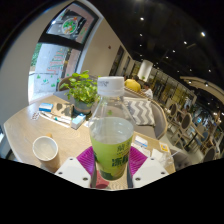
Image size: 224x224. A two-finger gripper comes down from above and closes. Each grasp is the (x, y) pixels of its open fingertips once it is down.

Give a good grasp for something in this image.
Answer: [[70, 121], [84, 125]]

